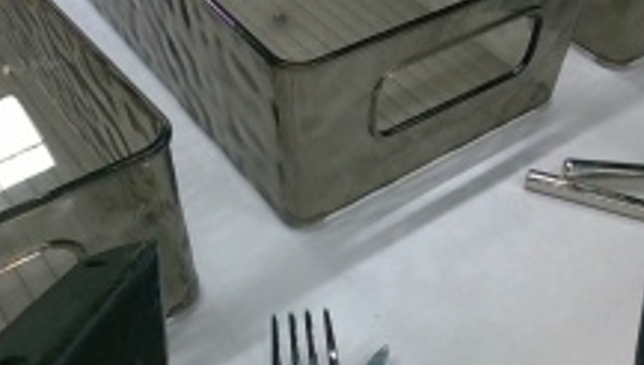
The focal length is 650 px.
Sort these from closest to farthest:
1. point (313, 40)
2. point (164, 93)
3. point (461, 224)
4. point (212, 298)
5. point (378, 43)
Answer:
point (378, 43) < point (212, 298) < point (461, 224) < point (164, 93) < point (313, 40)

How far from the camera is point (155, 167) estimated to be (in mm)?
174

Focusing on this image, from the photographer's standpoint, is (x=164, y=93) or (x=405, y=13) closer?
(x=164, y=93)

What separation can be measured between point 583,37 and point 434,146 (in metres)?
0.124

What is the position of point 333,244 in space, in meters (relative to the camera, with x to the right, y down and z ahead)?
(0.005, 0.024, 0.246)

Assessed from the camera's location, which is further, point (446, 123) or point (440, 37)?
point (446, 123)

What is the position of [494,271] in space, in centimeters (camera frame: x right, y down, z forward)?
(6.4, 3.3, 23.6)

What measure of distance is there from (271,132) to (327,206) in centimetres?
4.2

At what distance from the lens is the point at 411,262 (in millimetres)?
240

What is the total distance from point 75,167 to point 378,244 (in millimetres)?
130

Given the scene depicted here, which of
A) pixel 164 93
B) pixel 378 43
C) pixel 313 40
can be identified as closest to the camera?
pixel 378 43

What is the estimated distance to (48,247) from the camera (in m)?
0.168

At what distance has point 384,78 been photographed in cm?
22.0

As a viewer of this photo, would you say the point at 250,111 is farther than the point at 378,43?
Yes

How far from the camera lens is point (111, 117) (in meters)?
0.220

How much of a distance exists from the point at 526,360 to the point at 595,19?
0.635 ft

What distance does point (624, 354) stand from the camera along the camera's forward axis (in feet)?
0.691

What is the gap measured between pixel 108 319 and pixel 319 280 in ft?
0.524

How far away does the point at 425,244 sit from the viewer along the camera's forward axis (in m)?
0.246

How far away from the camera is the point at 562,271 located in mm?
236

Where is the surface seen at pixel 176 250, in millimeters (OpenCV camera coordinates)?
(-45, 22, 203)

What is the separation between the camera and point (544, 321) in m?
0.221

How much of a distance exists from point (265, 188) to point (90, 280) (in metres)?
0.169
